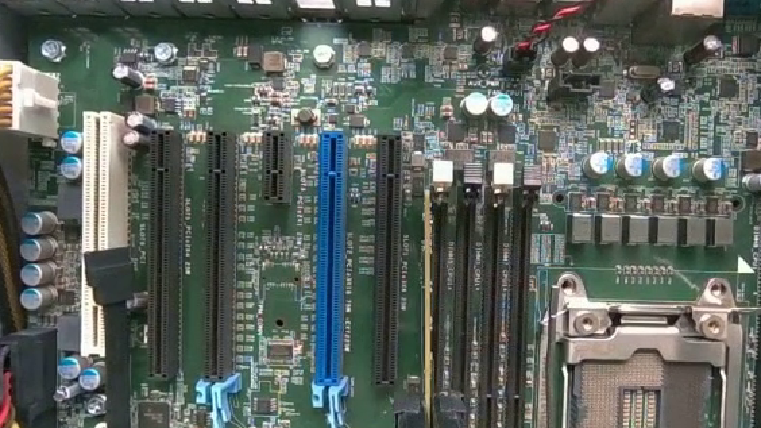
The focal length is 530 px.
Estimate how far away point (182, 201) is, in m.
0.20
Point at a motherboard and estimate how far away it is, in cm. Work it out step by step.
Position in the image: (373, 218)
Edges: (52, 282), (759, 270)
Size in the image = sqrt((759 - 52)^2 + (282 - 270)^2) = 707 px
Physical size: about 26.5 cm
Distance = focal length * physical size / size in the image = 530 * 26.5 / 707 = 19.9 cm
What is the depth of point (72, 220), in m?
0.20
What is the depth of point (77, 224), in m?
0.20
